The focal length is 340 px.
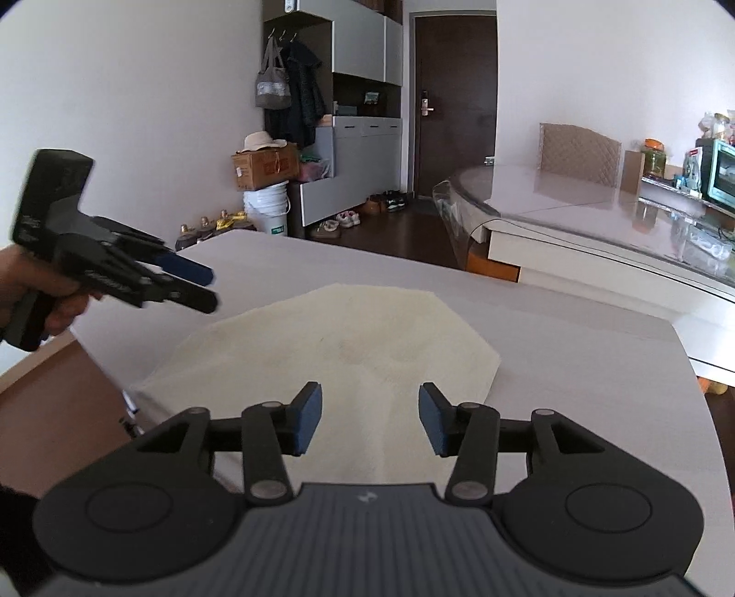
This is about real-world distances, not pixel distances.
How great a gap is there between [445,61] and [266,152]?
223.9 centimetres

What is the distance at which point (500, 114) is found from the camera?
1.507 metres

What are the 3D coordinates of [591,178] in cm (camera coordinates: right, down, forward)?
(106.9, -63.0, 126.9)

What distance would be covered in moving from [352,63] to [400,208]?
57.74 inches

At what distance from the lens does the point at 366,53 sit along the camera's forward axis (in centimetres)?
226.8

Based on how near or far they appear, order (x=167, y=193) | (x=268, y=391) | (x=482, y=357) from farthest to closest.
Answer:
(x=167, y=193) > (x=482, y=357) > (x=268, y=391)

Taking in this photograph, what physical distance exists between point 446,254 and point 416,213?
102.1 cm

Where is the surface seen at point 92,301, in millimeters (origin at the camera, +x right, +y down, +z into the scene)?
(-423, -16, 401)

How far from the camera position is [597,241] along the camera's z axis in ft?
1.111

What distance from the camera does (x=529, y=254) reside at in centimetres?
39.9

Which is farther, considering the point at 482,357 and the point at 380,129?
the point at 380,129

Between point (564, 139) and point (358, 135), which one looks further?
point (358, 135)

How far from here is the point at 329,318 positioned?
0.325 meters

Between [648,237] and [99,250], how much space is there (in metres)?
0.648

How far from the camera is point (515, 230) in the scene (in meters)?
0.389

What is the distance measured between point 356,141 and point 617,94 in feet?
6.606

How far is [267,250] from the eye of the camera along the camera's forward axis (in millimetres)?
541

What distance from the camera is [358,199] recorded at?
283.2cm

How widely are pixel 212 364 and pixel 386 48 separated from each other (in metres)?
3.329

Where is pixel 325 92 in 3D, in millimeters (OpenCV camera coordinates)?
(-303, -1630, 2161)

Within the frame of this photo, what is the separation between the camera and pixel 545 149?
131.8cm

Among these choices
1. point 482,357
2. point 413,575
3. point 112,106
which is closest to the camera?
point 413,575

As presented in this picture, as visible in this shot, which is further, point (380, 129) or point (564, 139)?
point (380, 129)
